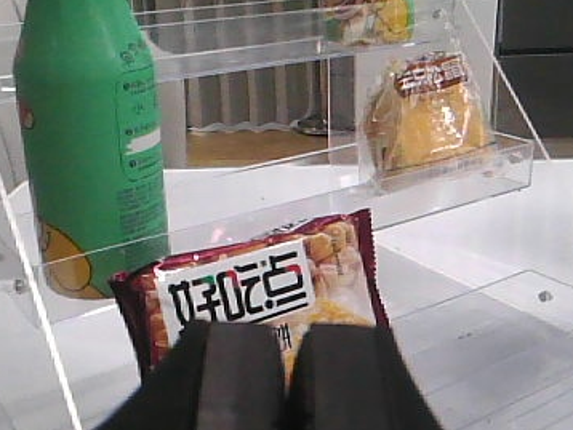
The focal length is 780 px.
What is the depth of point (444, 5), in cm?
55.8
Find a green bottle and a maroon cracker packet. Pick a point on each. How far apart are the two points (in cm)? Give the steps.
Green bottle: pixel (87, 109), depth ≈ 35.8 cm
Maroon cracker packet: pixel (260, 291), depth ≈ 37.5 cm
Difference across the image ≈ 11.6 cm
Depth difference = 37.5 - 35.8 = 1.7 cm
Distance = sqrt(difference across the image^2 + depth difference^2) = sqrt(11.6^2 + 1.7^2) = 11.7 cm
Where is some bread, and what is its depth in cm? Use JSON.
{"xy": [426, 119], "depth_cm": 50.2}
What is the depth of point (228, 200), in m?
0.84
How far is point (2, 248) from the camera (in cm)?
39.4
